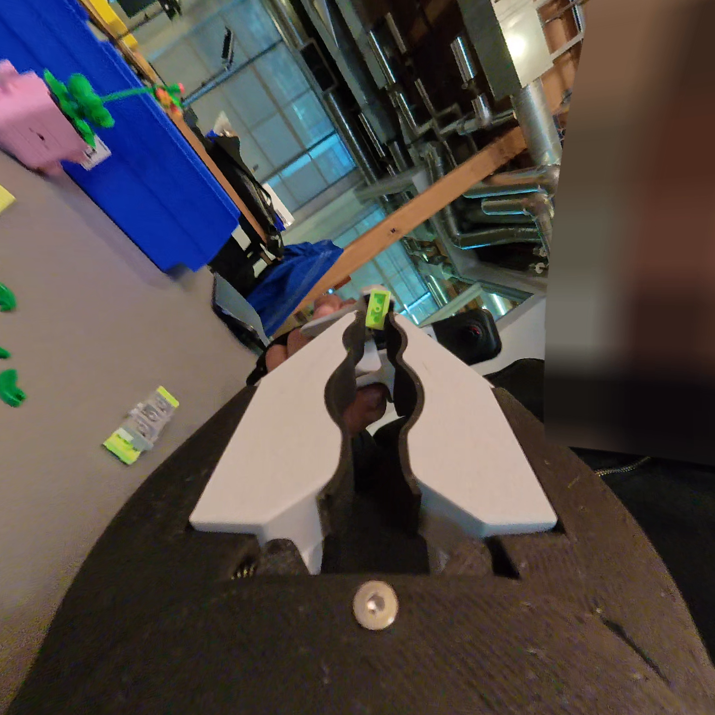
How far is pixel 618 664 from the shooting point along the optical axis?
0.043 metres

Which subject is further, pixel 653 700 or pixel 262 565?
pixel 262 565

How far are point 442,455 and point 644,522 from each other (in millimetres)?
238

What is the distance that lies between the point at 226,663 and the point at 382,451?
1.207ft

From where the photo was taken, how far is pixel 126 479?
0.619 ft

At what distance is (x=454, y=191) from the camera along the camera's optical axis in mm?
2957

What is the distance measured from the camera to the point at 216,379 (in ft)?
1.202

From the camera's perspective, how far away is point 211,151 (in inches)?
60.05

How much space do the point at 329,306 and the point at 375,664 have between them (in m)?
0.222

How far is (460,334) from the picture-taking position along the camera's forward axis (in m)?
0.308

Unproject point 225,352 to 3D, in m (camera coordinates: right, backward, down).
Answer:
(-0.151, -0.443, -0.007)

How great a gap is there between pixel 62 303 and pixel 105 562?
9.13 inches

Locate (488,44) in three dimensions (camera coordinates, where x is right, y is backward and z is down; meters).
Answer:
(0.850, -2.306, -2.015)

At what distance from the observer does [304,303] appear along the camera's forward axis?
9.312 ft

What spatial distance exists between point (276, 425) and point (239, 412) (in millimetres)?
10

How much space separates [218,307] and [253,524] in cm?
49.0

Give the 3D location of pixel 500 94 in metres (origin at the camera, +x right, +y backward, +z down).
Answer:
(0.998, -2.475, -1.816)

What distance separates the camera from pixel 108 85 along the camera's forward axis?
0.348 metres

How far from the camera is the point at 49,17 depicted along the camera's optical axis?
324mm
